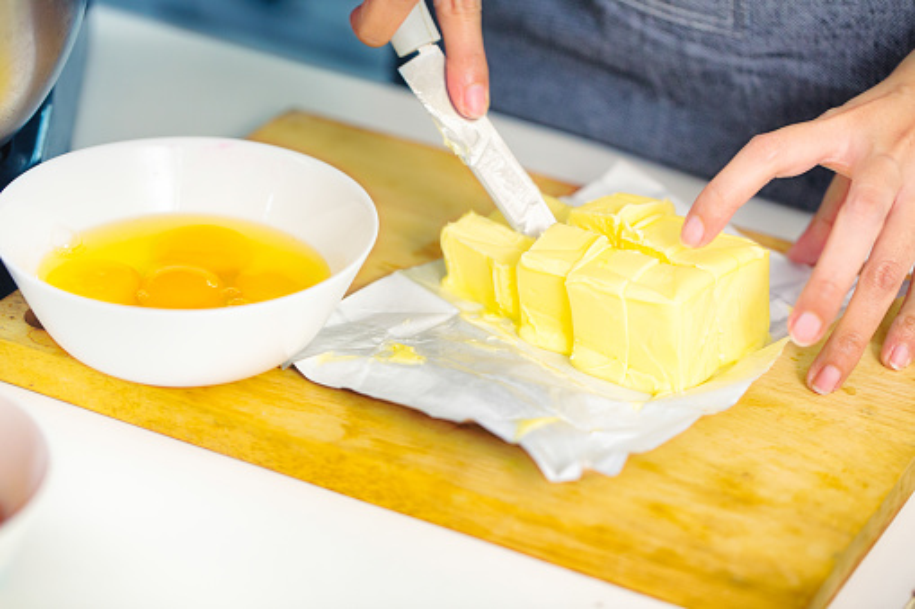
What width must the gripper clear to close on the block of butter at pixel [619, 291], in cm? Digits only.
7.0
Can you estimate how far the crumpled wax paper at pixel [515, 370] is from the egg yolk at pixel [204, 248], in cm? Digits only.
12.9
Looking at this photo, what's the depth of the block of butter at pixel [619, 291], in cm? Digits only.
55.9
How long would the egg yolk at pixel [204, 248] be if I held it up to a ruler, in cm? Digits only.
3.8
